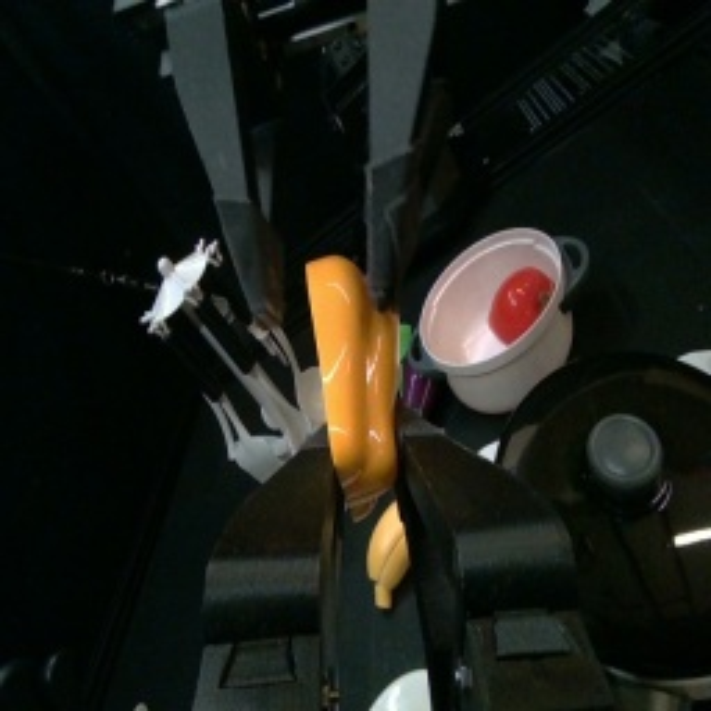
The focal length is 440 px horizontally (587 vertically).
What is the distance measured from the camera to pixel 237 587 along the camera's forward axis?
70mm

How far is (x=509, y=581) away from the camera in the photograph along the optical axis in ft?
0.233

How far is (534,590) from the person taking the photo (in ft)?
0.233

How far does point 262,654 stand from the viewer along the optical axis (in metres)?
0.069

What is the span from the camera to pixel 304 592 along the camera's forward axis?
0.070 m

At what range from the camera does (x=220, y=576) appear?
71mm

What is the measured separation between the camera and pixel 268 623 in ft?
0.228

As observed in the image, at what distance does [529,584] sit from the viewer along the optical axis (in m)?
0.071

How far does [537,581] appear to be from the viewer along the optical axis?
7.1cm
